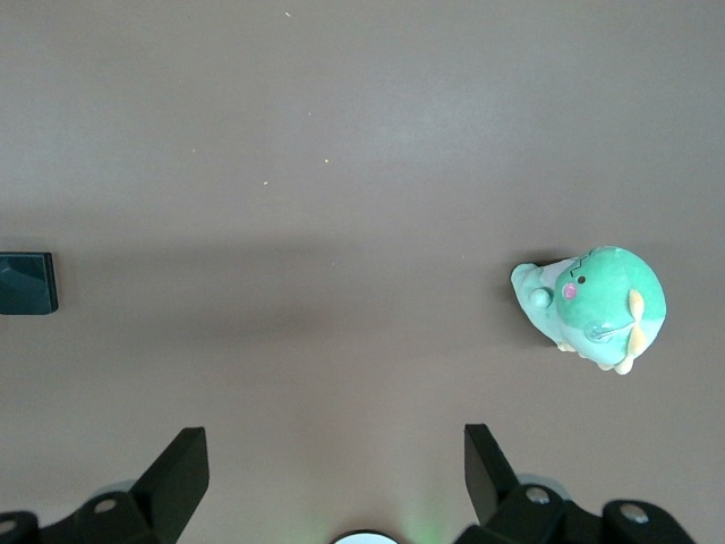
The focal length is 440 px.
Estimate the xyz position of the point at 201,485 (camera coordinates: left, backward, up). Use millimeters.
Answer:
(55, -146, -71)

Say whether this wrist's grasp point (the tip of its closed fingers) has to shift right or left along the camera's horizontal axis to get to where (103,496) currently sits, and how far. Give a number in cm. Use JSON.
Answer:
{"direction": "left", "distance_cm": 5.3}

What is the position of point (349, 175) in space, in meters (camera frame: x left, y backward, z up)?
(0.020, -0.564, 0.127)

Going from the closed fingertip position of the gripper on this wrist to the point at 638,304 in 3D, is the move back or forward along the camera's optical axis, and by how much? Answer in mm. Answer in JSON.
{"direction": "forward", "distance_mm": 255}

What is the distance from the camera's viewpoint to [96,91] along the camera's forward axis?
53.5 centimetres

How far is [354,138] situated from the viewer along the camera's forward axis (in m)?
0.553

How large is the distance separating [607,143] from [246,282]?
0.507 meters

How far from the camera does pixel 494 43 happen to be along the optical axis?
0.531m

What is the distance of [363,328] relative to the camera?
0.610 meters

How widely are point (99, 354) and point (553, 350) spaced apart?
25.30 inches

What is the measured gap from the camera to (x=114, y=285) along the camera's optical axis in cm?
59.0

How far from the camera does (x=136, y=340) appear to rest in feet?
1.996

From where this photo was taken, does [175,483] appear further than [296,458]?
No

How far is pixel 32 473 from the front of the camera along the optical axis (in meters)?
0.652

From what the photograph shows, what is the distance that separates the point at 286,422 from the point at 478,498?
55.4cm

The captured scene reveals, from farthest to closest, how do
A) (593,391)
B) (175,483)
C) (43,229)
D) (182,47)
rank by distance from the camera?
(593,391) > (43,229) > (182,47) > (175,483)

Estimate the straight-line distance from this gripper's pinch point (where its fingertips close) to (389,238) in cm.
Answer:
43.4

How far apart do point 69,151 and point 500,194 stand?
554 millimetres

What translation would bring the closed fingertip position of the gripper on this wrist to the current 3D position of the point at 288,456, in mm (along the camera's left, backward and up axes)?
(104, -489, -213)

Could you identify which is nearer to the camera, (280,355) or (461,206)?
(461,206)

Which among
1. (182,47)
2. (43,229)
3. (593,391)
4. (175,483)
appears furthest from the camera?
(593,391)

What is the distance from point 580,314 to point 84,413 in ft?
2.215

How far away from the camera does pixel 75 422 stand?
0.634 meters

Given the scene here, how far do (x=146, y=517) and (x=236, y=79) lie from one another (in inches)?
20.80

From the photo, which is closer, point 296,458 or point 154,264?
point 154,264

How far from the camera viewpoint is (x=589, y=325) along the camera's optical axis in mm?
441

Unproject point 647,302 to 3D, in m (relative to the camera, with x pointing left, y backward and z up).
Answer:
(-0.273, -0.421, -0.027)
